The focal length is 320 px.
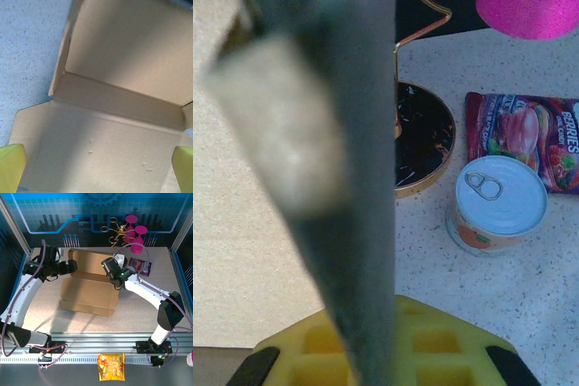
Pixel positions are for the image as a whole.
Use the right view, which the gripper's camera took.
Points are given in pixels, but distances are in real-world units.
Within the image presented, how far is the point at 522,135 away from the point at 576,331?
0.193 m

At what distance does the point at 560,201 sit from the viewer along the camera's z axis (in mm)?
326

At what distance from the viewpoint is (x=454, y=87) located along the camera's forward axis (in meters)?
0.405

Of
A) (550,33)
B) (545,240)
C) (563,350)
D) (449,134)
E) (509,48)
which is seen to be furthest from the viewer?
(509,48)

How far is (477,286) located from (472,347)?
24.2cm

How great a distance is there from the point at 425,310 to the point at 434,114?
306 millimetres

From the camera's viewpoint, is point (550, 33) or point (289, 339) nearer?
point (289, 339)

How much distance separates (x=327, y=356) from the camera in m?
0.060

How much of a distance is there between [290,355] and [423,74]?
0.410 meters

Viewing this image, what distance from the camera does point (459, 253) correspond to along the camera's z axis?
0.998 feet

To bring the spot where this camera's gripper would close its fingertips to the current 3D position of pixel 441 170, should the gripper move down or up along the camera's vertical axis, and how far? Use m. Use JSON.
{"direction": "up", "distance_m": 0.059}

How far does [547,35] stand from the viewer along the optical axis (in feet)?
0.789

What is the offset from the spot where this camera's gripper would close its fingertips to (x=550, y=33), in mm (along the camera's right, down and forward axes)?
(125, -156, 147)

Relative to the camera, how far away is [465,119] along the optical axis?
1.187ft

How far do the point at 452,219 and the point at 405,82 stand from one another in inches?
7.41

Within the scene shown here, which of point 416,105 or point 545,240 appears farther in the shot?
point 416,105

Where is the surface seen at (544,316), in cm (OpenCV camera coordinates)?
(13.8, 10.9, 27.5)

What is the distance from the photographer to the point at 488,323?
27.5 centimetres

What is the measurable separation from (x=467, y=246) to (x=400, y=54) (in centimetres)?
28.5

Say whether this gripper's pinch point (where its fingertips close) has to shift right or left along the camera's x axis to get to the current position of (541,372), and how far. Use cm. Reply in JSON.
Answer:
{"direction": "right", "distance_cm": 12.8}

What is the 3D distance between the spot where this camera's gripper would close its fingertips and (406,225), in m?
0.227

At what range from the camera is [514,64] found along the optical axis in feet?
1.383

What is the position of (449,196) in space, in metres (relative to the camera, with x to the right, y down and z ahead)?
(0.067, 0.003, 0.333)

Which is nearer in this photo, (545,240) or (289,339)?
(289,339)

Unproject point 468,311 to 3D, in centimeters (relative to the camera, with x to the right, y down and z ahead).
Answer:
(7.3, 10.5, 27.9)

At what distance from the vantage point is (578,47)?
1.414ft

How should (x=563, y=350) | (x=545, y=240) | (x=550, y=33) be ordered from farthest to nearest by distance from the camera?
1. (x=545, y=240)
2. (x=563, y=350)
3. (x=550, y=33)
